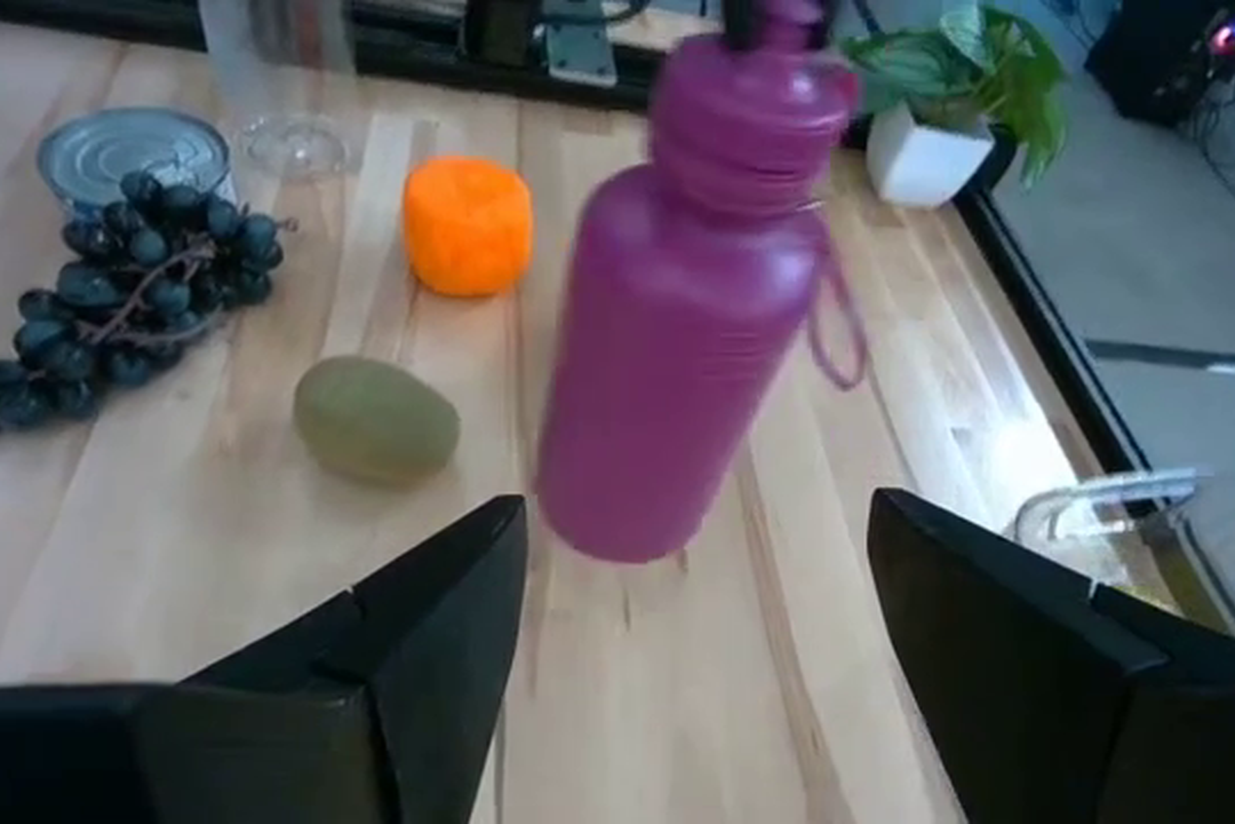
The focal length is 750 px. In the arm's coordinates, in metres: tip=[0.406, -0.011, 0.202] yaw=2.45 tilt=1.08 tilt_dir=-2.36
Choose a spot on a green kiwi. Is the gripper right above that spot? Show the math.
Green kiwi: at (376, 422)
Spot straight below the gripper: below the picture
Offset right in the picture: about -0.096 m
Offset up in the picture: about 0.139 m
Picture right, in the arm's axes = (cos(yaw), sin(yaw)) = (cos(2.45), sin(2.45)) = (-0.770, 0.638)
Picture up, in the arm's axes = (-sin(yaw), cos(yaw)) = (-0.638, -0.770)
Move = offset right * picture right + offset up * picture up = -0.096 * (-0.770, 0.638) + 0.139 * (-0.638, -0.770) = (-0.015, -0.168) m
New position = tip + move = (0.406, -0.011) + (-0.015, -0.168) = (0.391, -0.179) m
Distance to move = sqrt((-0.015)^2 + (-0.168)^2) = 0.169 m
Lined up (within 0.02 m)? 0.169 >= 0.02, so no
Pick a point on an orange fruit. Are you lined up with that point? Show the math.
Orange fruit: at (467, 195)
Spot straight below the gripper: below the picture
Offset right in the picture: about -0.080 m
Offset up in the picture: about 0.277 m
Picture right, in the arm's axes = (cos(yaw), sin(yaw)) = (cos(2.45), sin(2.45)) = (-0.770, 0.638)
Picture up, in the arm's axes = (-sin(yaw), cos(yaw)) = (-0.638, -0.770)
Move = offset right * picture right + offset up * picture up = -0.080 * (-0.770, 0.638) + 0.277 * (-0.638, -0.770) = (-0.115, -0.264) m
New position = tip + move = (0.406, -0.011) + (-0.115, -0.264) = (0.291, -0.275) m
Distance to move = sqrt((-0.115)^2 + (-0.264)^2) = 0.288 m
Lined up (within 0.02 m)? 0.288 >= 0.02, so no
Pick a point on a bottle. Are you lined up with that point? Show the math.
Bottle: at (705, 262)
Spot straight below the gripper: below the picture
Offset right in the picture: about 0.010 m
Offset up in the picture: about 0.096 m
Picture right, in the arm's axes = (cos(yaw), sin(yaw)) = (cos(2.45), sin(2.45)) = (-0.770, 0.638)
Picture up, in the arm's axes = (-sin(yaw), cos(yaw)) = (-0.638, -0.770)
Move = offset right * picture right + offset up * picture up = 0.010 * (-0.770, 0.638) + 0.096 * (-0.638, -0.770) = (-0.069, -0.068) m
New position = tip + move = (0.406, -0.011) + (-0.069, -0.068) = (0.337, -0.079) m
Distance to move = sqrt((-0.069)^2 + (-0.068)^2) = 0.097 m
Lined up (within 0.02 m)? 0.097 >= 0.02, so no
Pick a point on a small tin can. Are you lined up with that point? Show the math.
Small tin can: at (115, 140)
Spot straight below the gripper: below the picture
Offset right in the picture: about -0.267 m
Offset up in the picture: about 0.301 m
Picture right, in the arm's axes = (cos(yaw), sin(yaw)) = (cos(2.45), sin(2.45)) = (-0.770, 0.638)
Picture up, in the arm's axes = (-sin(yaw), cos(yaw)) = (-0.638, -0.770)
Move = offset right * picture right + offset up * picture up = -0.267 * (-0.770, 0.638) + 0.301 * (-0.638, -0.770) = (0.014, -0.402) m
New position = tip + move = (0.406, -0.011) + (0.014, -0.402) = (0.420, -0.413) m
Distance to move = sqrt(0.014^2 + (-0.402)^2) = 0.402 m
Lined up (within 0.02 m)? 0.402 >= 0.02, so no
